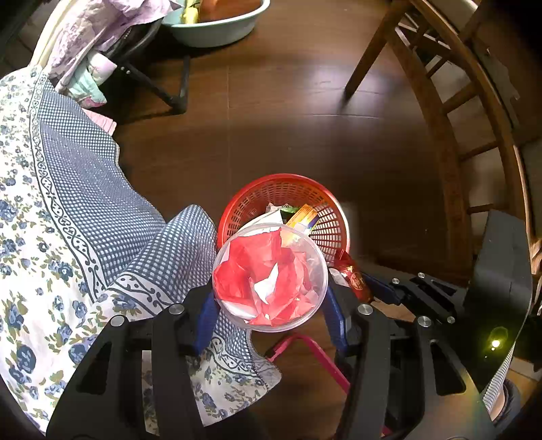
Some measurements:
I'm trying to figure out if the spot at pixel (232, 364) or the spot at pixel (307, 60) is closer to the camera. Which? The spot at pixel (232, 364).
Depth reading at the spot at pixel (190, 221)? ~27.2 cm.
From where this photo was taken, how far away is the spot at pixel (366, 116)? ~53.6 cm.
